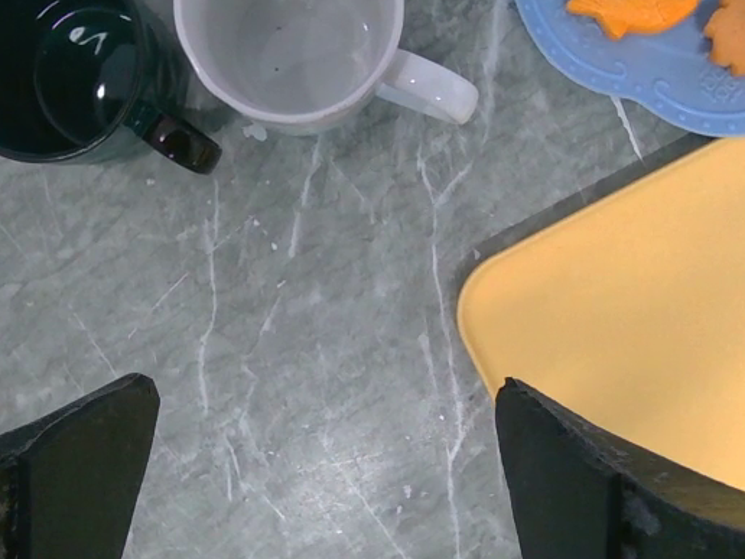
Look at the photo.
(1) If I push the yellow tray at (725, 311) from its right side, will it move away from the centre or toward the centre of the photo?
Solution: toward the centre
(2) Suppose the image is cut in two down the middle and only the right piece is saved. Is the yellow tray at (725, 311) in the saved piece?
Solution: yes
